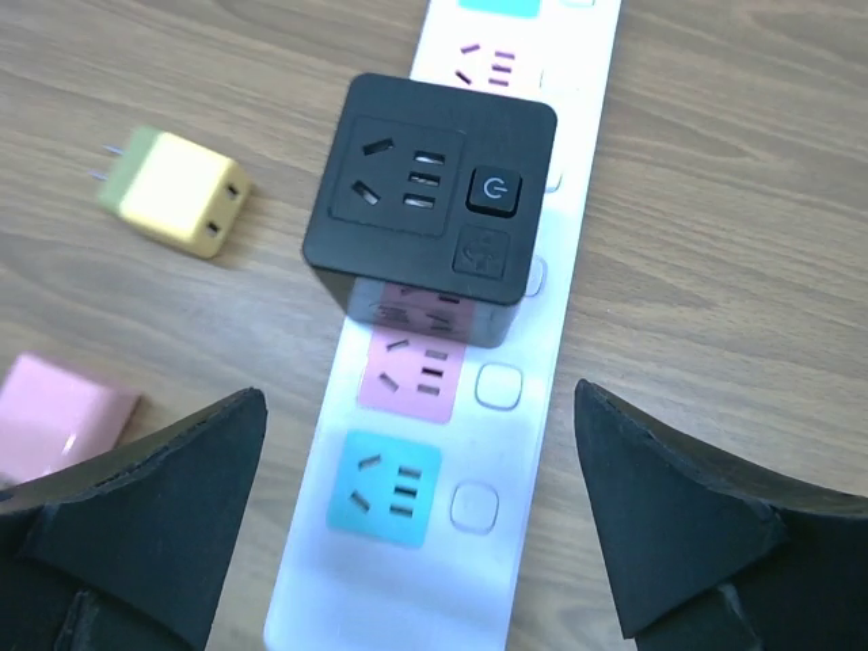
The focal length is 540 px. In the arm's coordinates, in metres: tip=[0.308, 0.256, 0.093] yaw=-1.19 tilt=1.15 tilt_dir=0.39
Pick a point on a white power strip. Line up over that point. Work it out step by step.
White power strip: at (372, 579)
Spot straight below the gripper: (425, 414)
Gap right in the picture ~ -0.018 m
Gap up in the picture ~ -0.054 m
Picture right, in the arm's axes = (cos(yaw), sin(yaw)) = (cos(-1.19), sin(-1.19)) = (0.372, -0.928)
Picture up, in the arm's axes = (-sin(yaw), cos(yaw)) = (0.928, 0.372)
Move = gap right * picture right + gap up * picture up = -0.018 * (0.372, -0.928) + (-0.054) * (0.928, 0.372) = (-0.057, -0.003) m
New position = tip + move = (0.308, 0.256) + (-0.057, -0.003) = (0.251, 0.253) m
Distance to move = sqrt((-0.057)**2 + (-0.003)**2) = 0.057 m
Lined up already (within 0.02 m)? 0.057 >= 0.02, so no
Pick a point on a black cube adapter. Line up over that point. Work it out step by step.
Black cube adapter: at (421, 238)
Spot straight below the gripper: (425, 414)
Gap right in the picture ~ 0.003 m
Gap up in the picture ~ 0.038 m
Picture right, in the arm's axes = (cos(yaw), sin(yaw)) = (cos(-1.19), sin(-1.19)) = (0.372, -0.928)
Picture up, in the arm's axes = (-sin(yaw), cos(yaw)) = (0.928, 0.372)
Move = gap right * picture right + gap up * picture up = 0.003 * (0.372, -0.928) + 0.038 * (0.928, 0.372) = (0.036, 0.011) m
New position = tip + move = (0.308, 0.256) + (0.036, 0.011) = (0.344, 0.267) m
Distance to move = sqrt(0.036**2 + 0.011**2) = 0.038 m
Lined up already (within 0.02 m)? 0.038 >= 0.02, so no
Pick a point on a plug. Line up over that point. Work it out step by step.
Plug: at (172, 189)
Spot straight below the gripper: (425, 414)
Gap right in the picture ~ -0.099 m
Gap up in the picture ~ 0.089 m
Picture right, in the arm's axes = (cos(yaw), sin(yaw)) = (cos(-1.19), sin(-1.19)) = (0.372, -0.928)
Picture up, in the arm's axes = (-sin(yaw), cos(yaw)) = (0.928, 0.372)
Move = gap right * picture right + gap up * picture up = -0.099 * (0.372, -0.928) + 0.089 * (0.928, 0.372) = (0.046, 0.125) m
New position = tip + move = (0.308, 0.256) + (0.046, 0.125) = (0.354, 0.381) m
Distance to move = sqrt(0.046**2 + 0.125**2) = 0.133 m
Lined up already (within 0.02 m)? 0.133 >= 0.02, so no
